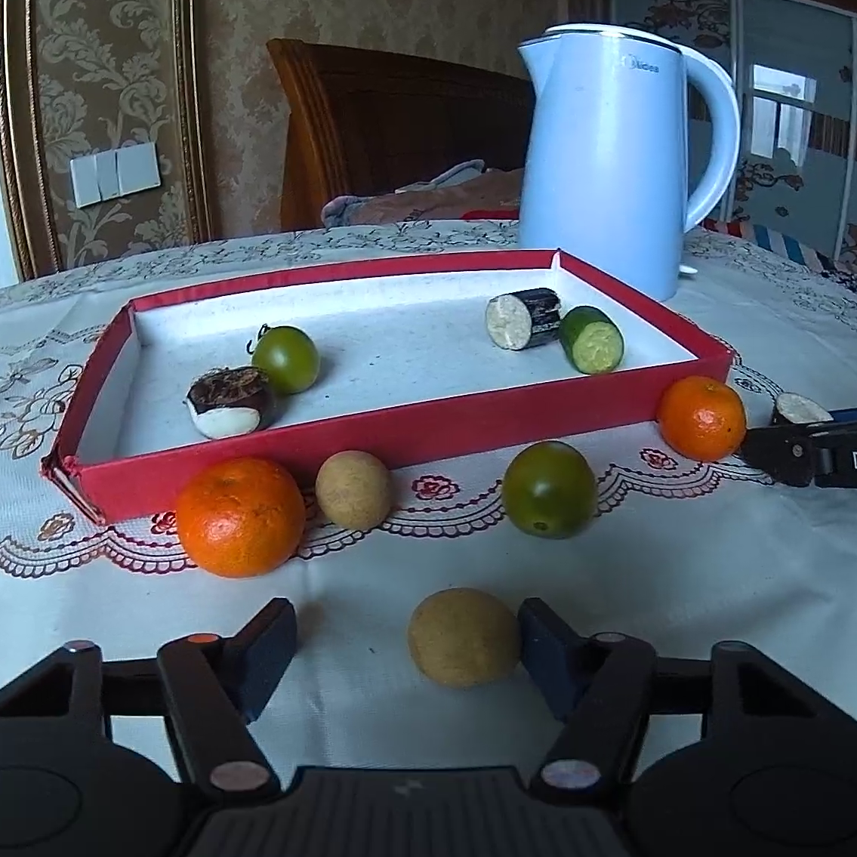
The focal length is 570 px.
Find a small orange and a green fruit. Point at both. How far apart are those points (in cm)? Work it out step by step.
Small orange: pixel (242, 515), depth ~ 17.2 cm
Green fruit: pixel (548, 491), depth ~ 18.8 cm
Offset across the image ~ 9.9 cm
Depth offset = 18.8 - 17.2 = 1.6 cm
Straight-line distance = sqrt(offset across the image**2 + depth offset**2) = sqrt(9.9**2 + 1.6**2) = 10.0 cm
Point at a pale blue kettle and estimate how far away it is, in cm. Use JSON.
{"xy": [607, 195], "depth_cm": 38.7}
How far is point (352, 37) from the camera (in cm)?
115.7
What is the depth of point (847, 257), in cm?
238.4
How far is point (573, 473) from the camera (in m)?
0.19
